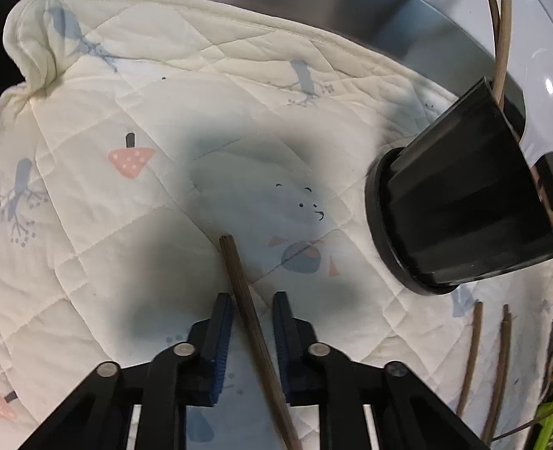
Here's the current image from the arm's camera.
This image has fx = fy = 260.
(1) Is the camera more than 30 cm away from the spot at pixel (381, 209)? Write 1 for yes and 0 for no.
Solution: 0
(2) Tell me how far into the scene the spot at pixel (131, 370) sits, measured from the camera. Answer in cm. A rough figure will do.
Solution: Around 7 cm.
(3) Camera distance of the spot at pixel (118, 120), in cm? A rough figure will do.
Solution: Close to 14 cm.
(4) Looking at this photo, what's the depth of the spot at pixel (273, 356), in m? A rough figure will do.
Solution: Maybe 0.12 m.
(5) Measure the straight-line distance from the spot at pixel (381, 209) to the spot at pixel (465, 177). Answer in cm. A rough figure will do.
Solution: I'd say 6 cm.
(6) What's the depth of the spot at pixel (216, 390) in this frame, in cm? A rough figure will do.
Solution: Estimated at 7 cm.
